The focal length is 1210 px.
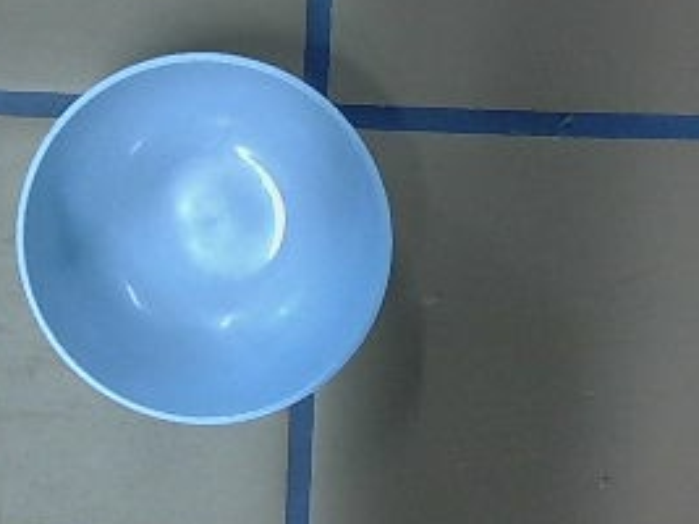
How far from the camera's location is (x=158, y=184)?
0.484 meters

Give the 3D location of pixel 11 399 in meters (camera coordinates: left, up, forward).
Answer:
(0.141, -0.057, 0.507)

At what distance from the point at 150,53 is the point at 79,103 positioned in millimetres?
58

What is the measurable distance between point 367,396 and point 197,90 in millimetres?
148

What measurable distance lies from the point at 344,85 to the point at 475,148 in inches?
2.31

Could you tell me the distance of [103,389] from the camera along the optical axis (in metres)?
0.454

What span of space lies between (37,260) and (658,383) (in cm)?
25.6

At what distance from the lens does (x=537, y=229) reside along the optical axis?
497 mm

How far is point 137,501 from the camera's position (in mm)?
517

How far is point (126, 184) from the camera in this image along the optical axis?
48.0 centimetres

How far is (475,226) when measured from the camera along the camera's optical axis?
0.497 metres

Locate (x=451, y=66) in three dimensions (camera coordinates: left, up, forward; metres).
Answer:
(-0.041, 0.078, 0.484)

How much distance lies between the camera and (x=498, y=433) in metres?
0.513

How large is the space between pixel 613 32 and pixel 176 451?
0.248 m

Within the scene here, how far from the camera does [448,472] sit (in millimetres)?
516

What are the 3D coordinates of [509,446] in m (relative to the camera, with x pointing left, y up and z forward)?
(-0.066, -0.076, 0.514)

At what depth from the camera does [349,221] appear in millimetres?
471

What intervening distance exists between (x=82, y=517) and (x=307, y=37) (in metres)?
0.222
